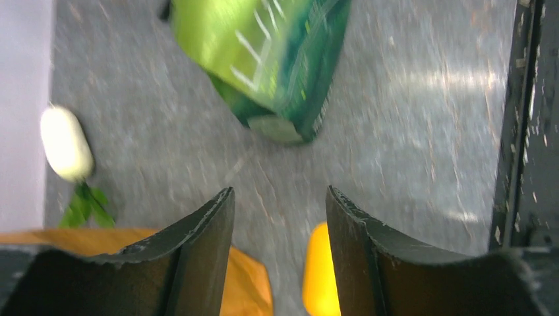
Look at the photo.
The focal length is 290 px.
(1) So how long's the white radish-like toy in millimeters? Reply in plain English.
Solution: Around 133 mm, longest side.
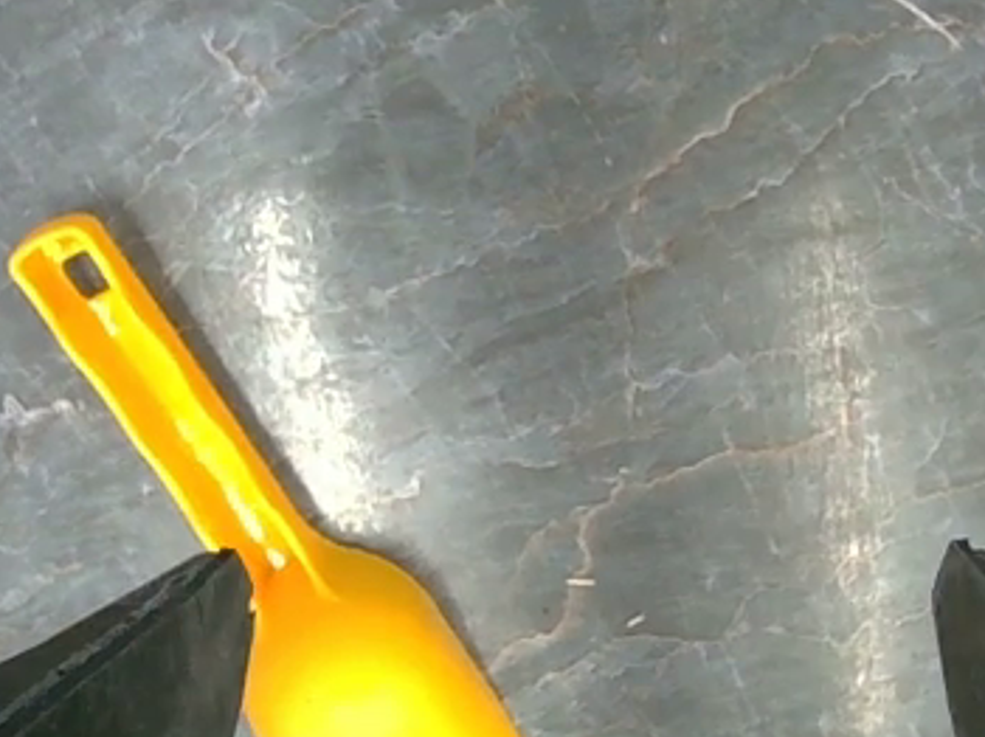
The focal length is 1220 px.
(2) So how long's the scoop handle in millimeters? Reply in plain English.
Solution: Around 104 mm, longest side.
